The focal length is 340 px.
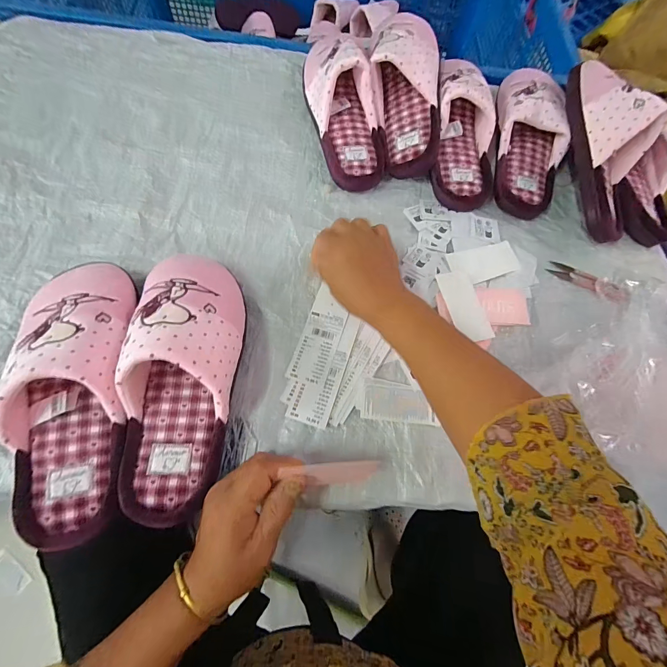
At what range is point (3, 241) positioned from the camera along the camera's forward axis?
394 mm

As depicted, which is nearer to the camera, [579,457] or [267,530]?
[579,457]

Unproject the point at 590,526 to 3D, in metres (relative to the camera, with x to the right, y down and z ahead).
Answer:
(0.150, 0.112, 0.197)

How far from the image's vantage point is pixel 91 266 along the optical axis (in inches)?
14.29

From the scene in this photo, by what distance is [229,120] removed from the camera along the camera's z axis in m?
0.496

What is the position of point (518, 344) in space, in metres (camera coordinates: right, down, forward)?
(0.227, 0.013, 0.415)

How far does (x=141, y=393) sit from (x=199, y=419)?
61 millimetres

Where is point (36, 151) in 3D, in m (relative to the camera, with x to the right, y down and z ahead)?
(-0.386, -0.236, 0.439)

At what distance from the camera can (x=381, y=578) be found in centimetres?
68.2

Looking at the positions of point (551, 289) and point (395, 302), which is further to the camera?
point (551, 289)

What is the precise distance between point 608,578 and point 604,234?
1.385 ft

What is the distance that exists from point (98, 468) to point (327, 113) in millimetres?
493

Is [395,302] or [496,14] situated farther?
[496,14]

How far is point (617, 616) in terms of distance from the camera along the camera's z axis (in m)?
0.169

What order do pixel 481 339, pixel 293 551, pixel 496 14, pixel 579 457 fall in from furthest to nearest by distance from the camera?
pixel 496 14 > pixel 293 551 > pixel 481 339 > pixel 579 457

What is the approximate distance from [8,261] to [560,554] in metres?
0.577

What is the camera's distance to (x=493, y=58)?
2.973 ft

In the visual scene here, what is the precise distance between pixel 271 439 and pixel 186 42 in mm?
611

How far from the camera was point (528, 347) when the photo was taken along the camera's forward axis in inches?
16.18

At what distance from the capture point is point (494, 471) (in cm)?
25.1

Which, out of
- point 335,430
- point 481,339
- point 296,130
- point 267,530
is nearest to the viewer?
point 267,530

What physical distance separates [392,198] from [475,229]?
0.125 meters

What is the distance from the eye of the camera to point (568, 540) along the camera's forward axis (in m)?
0.197
